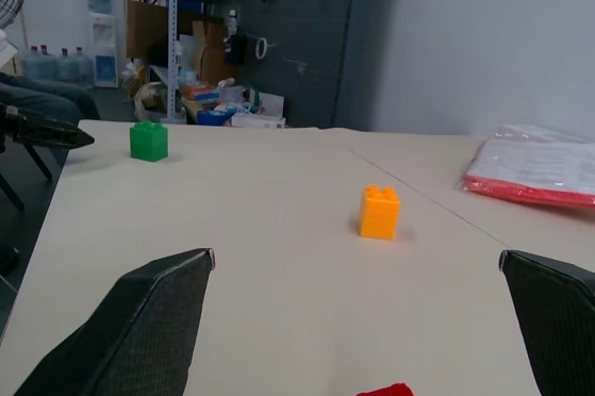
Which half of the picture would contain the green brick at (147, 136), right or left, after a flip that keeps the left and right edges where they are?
left

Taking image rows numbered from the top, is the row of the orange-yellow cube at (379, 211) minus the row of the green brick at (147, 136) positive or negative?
positive

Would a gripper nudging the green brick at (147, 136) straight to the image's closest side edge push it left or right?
left

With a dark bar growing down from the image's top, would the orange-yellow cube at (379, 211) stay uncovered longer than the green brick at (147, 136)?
yes

